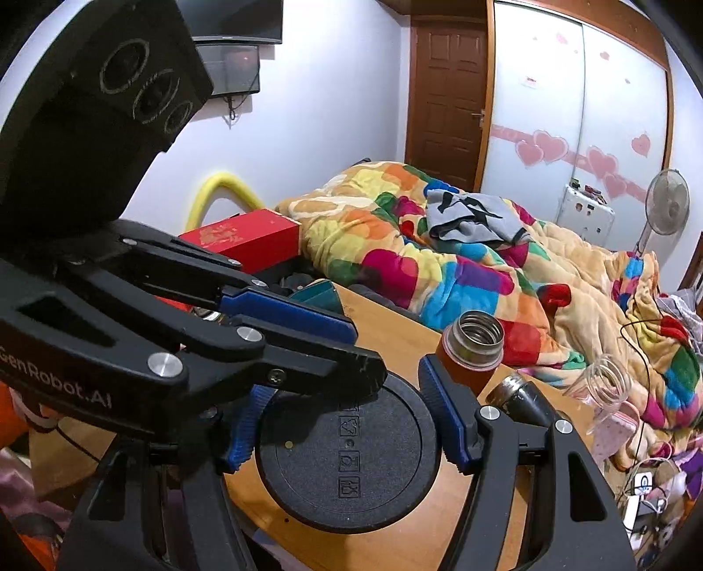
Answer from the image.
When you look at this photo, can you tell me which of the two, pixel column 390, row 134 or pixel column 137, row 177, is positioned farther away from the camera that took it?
pixel column 390, row 134
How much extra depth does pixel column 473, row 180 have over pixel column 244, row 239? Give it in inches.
about 69.3 inches
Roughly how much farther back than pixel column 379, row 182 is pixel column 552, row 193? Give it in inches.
about 18.7 inches
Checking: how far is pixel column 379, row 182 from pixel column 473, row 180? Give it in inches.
about 73.7 inches
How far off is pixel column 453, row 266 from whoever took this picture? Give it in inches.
about 22.2 inches
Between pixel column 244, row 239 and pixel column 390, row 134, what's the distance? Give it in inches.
about 95.5 inches
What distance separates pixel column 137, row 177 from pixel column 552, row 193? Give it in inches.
about 88.7 inches
